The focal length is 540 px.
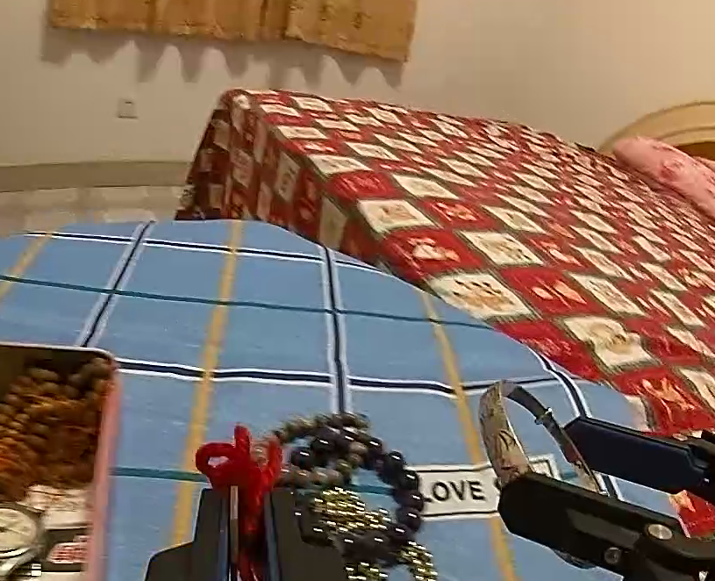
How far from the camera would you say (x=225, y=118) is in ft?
4.219

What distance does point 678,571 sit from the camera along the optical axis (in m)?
0.098

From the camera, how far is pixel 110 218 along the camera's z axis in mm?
1826

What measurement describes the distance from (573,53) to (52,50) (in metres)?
2.455

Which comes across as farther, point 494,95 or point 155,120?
point 494,95

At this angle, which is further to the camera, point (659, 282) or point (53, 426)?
point (659, 282)

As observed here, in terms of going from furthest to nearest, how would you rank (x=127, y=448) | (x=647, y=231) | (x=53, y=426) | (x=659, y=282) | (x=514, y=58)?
(x=514, y=58) → (x=647, y=231) → (x=659, y=282) → (x=127, y=448) → (x=53, y=426)

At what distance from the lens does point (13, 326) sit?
29.1 centimetres

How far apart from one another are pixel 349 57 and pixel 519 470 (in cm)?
236.2

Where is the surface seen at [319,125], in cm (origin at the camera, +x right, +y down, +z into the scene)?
(-6.3, -32.2, 102.3)

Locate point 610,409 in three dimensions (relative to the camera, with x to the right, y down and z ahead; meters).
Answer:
(0.172, 0.071, 0.328)

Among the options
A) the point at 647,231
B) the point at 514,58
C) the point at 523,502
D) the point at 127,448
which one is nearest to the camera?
the point at 523,502

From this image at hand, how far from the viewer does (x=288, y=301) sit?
38.8 cm

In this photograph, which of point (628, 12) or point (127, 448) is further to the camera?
point (628, 12)

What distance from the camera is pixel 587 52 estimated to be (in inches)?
95.16

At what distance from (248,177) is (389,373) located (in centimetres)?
85.0

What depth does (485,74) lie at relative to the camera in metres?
2.496

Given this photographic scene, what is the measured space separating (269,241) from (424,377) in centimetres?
19.4

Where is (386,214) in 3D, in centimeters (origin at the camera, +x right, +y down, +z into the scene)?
(3.7, -9.3, 66.3)

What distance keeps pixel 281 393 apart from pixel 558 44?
9.353 feet

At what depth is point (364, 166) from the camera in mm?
809

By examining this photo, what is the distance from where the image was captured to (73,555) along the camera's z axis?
0.584ft

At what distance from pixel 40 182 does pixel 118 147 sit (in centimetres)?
35.9
